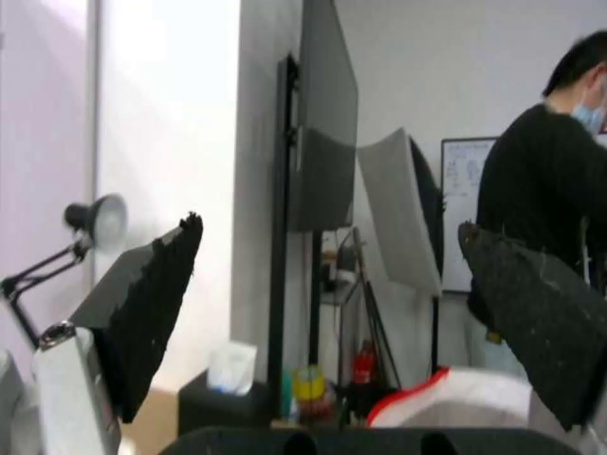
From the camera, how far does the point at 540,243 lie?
37.29 inches

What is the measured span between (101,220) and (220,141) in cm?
35.3

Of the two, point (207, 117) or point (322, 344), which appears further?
point (322, 344)

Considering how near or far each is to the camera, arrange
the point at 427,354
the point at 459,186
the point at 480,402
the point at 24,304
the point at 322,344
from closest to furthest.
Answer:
the point at 480,402
the point at 24,304
the point at 322,344
the point at 459,186
the point at 427,354

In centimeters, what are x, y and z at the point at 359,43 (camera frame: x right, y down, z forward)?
(55.2, -138.9, 305.4)

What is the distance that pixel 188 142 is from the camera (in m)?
0.937

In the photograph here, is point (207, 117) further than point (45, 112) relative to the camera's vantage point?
No

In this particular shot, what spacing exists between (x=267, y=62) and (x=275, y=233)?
0.457 m

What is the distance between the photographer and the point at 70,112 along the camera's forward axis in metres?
1.037

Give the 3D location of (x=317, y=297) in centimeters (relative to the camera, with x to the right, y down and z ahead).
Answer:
(6.7, 26.0, 153.4)

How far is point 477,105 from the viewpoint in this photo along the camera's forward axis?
2.713m

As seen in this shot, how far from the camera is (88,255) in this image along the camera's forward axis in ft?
3.357

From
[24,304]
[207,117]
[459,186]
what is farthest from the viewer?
[459,186]

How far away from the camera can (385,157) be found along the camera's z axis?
1.643 meters

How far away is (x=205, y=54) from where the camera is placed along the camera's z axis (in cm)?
91.8

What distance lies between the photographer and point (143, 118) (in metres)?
0.989

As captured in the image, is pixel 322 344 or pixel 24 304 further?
pixel 322 344

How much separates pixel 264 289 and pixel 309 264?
18.59 inches

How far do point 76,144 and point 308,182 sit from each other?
814 mm

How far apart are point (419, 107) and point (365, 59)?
2.122 feet

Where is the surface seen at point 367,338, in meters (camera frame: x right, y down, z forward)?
(0.648, 0.849, 3.135)

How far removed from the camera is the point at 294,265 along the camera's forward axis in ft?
4.168

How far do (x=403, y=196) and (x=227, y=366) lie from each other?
112.1 centimetres
